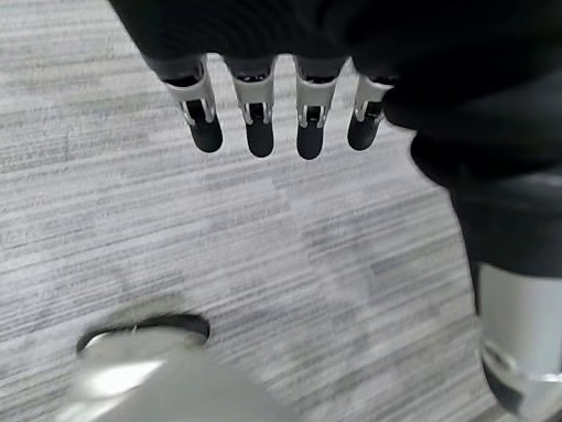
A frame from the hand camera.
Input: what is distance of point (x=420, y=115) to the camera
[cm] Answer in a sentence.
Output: In camera coordinates, point (x=420, y=115) has a depth of 6.0cm.
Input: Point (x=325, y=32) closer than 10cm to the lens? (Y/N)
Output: Y
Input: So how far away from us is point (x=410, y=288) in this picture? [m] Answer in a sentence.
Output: Point (x=410, y=288) is at a depth of 0.673m.
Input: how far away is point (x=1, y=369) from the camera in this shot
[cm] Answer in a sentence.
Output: In camera coordinates, point (x=1, y=369) has a depth of 49.6cm.
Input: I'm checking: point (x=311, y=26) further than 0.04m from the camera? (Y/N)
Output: Y
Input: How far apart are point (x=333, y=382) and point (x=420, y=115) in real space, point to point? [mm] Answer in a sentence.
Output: Taking depth into account, point (x=333, y=382) and point (x=420, y=115) are 633mm apart.
